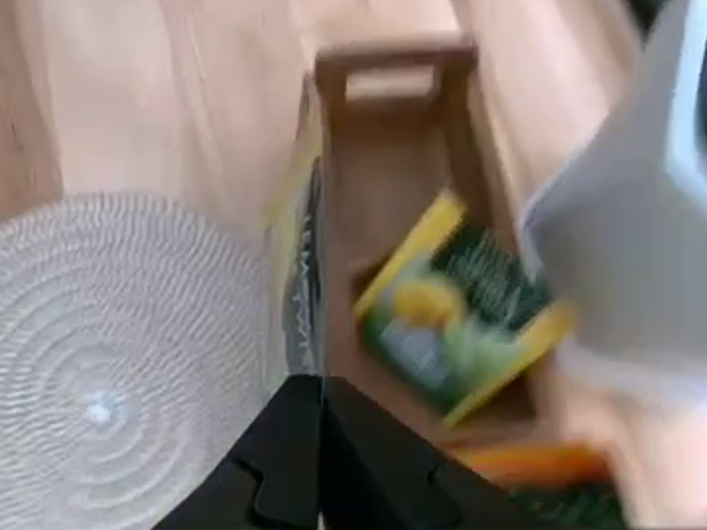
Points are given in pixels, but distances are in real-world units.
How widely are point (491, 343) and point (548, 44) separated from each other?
0.634ft

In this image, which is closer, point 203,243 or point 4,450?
point 4,450

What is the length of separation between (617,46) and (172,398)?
29.4 cm

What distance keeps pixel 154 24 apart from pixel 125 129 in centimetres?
6.7

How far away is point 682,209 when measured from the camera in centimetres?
20.1

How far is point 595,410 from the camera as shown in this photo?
0.284m

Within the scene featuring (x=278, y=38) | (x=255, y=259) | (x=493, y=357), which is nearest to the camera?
(x=493, y=357)

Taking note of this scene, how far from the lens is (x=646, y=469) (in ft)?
0.910

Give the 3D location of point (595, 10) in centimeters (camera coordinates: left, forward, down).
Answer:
(-12.9, 37.1, -13.8)

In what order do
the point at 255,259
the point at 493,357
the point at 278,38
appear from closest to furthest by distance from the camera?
the point at 493,357
the point at 255,259
the point at 278,38

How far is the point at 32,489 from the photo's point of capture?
240 mm

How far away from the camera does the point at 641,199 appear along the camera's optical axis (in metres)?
0.216

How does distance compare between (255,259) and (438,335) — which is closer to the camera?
(438,335)

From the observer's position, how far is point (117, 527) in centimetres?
23.9

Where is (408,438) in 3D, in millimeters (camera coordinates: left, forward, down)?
(-7, 80, 22)

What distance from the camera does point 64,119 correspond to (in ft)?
1.013

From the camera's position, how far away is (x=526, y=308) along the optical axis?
24.3cm

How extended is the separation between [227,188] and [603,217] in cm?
16.3

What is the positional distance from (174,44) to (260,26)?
4.8 centimetres

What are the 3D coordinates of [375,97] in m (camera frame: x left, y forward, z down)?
(-0.009, 0.301, -0.077)

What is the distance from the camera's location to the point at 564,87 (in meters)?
0.349

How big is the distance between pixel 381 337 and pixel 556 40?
206 mm

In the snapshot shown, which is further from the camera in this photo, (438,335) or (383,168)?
(383,168)
